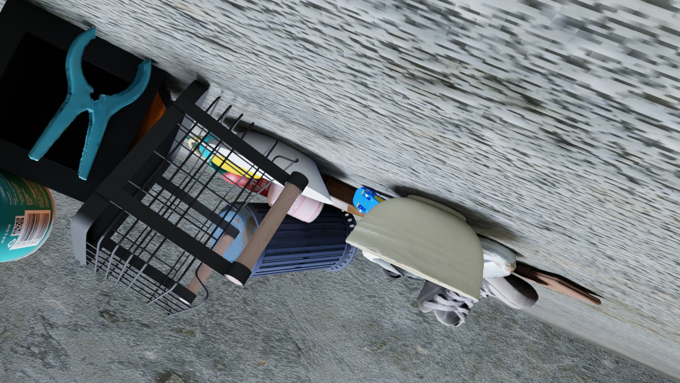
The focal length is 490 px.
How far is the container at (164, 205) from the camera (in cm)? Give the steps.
Edge pixels: (242, 138), (117, 283)
Actual size ~ 19.0 cm
Size in pixels = sqrt((242 - 117)**2 + (283 - 138)**2) = 191 px
Distance from the camera = focal length * actual size / size in pixels = 490 * 19.0 / 191 = 48.7 cm
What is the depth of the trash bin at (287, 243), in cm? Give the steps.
Edge pixels: (223, 255), (356, 250)
Actual size ~ 24.1 cm
Size in pixels = sqrt((356 - 223)**2 + (255 - 250)**2) = 133 px
Distance from the camera = focal length * actual size / size in pixels = 490 * 24.1 / 133 = 88.8 cm
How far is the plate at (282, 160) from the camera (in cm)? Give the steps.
Edge pixels: (191, 142), (324, 184)
Actual size ~ 17.2 cm
Size in pixels = sqrt((324 - 191)**2 + (184 - 142)**2) = 139 px
Distance from the camera = focal length * actual size / size in pixels = 490 * 17.2 / 139 = 60.6 cm
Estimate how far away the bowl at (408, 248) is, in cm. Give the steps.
Edge pixels: (358, 221), (482, 279)
Actual size ~ 14.5 cm
Size in pixels = sqrt((482 - 358)**2 + (279 - 221)**2) = 137 px
Distance from the camera = focal length * actual size / size in pixels = 490 * 14.5 / 137 = 51.9 cm
